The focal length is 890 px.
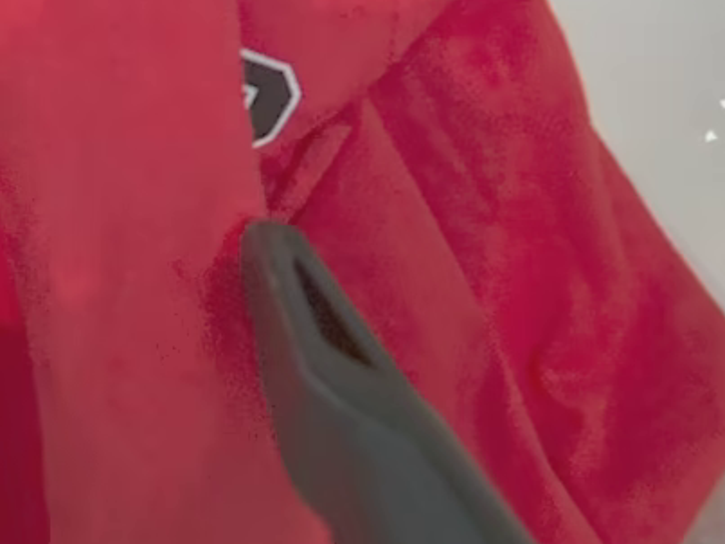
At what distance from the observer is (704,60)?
0.199m

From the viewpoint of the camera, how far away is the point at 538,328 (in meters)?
0.170

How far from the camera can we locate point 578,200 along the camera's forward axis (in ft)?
0.560

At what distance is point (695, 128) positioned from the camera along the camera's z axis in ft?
0.657

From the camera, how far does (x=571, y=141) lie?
0.170 meters

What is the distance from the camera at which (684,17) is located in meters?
0.197

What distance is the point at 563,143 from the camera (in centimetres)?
17.0
